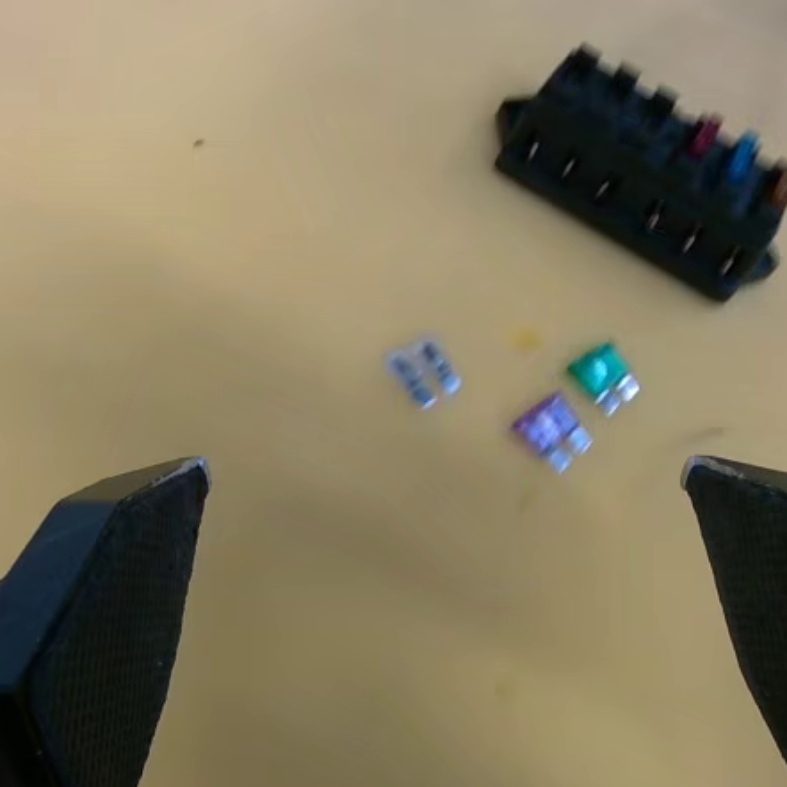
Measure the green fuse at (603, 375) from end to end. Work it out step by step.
Real size ≈ 1.9 cm
Opposite edges: (587, 353), (622, 402)
Size in pixels = √((622 - 587)² + (402 - 353)²) = 60 px
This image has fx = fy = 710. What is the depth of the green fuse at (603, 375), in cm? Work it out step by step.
Depth = focal length · real size / size in pixels = 710 · 1.9 / 60 = 22.5 cm
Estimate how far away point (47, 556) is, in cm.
6.6
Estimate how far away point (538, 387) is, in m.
0.215
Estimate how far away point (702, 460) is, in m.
0.100
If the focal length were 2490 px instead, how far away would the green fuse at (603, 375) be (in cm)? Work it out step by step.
Depth = focal length · real size / size in pixels = 2490 · 1.9 / 60 = 78.8 cm
